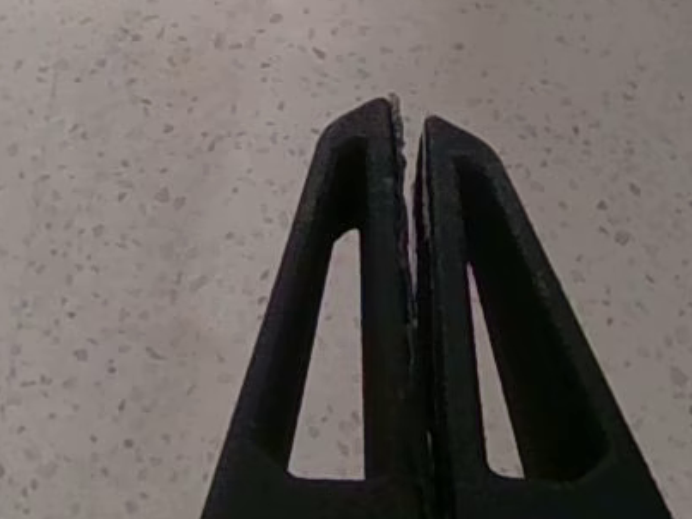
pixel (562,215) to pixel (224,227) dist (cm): 9
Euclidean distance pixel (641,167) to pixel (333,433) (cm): 11
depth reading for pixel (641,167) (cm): 31
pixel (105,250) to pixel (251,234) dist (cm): 4
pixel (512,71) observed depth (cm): 32
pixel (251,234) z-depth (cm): 30
